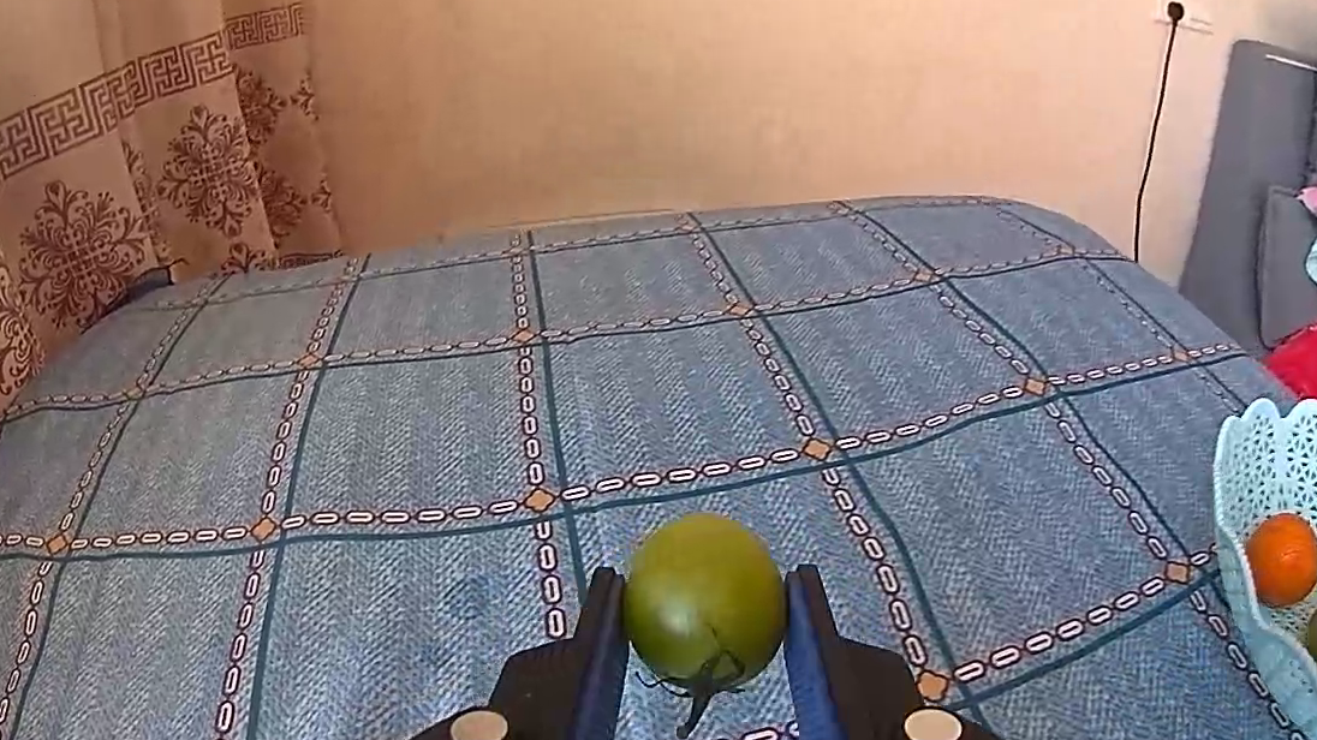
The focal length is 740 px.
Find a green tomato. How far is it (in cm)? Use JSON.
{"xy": [704, 594], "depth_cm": 10.9}
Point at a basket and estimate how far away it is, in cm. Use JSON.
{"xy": [1303, 449], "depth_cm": 26.9}
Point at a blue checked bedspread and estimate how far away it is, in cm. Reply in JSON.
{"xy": [353, 473], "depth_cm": 31.3}
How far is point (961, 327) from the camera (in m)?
0.41
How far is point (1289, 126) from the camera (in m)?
1.12
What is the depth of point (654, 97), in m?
1.07
